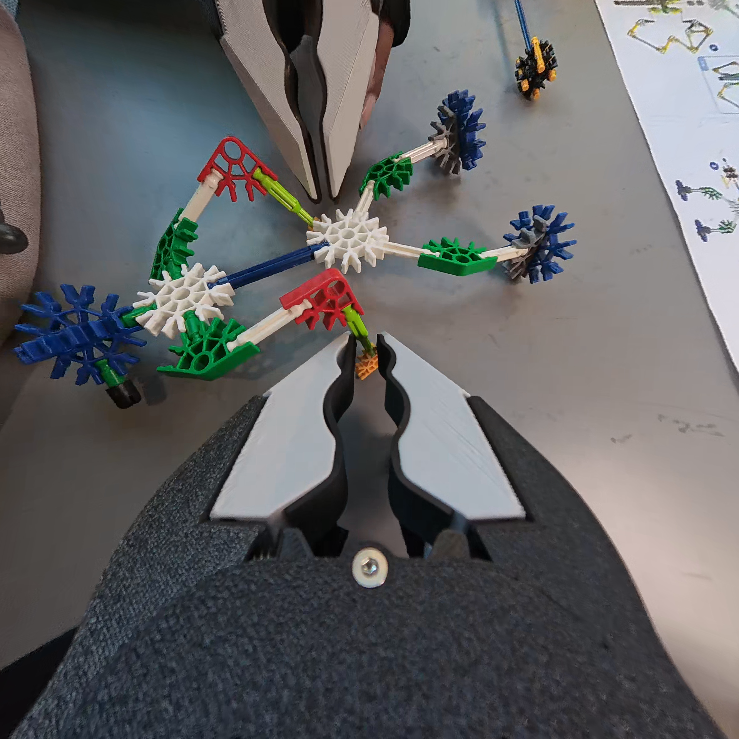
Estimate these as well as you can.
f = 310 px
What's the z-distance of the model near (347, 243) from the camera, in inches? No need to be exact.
The camera is 5 inches from the model near (347, 243).
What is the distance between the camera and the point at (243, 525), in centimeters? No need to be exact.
Estimated at 6 centimeters.
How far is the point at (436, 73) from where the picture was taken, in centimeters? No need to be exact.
Roughly 21 centimeters.
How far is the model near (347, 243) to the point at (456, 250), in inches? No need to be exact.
Roughly 2 inches in a straight line.
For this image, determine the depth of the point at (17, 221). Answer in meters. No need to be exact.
I'd say 0.14 meters.
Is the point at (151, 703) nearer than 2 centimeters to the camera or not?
no
